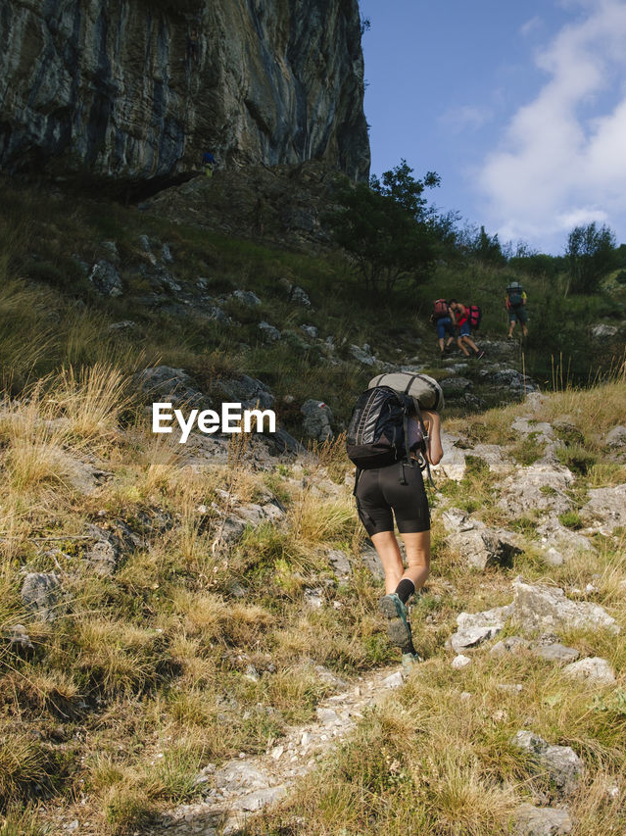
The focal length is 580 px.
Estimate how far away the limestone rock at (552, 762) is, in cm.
246.7
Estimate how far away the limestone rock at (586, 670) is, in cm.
317.0
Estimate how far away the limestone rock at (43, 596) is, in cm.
331.2
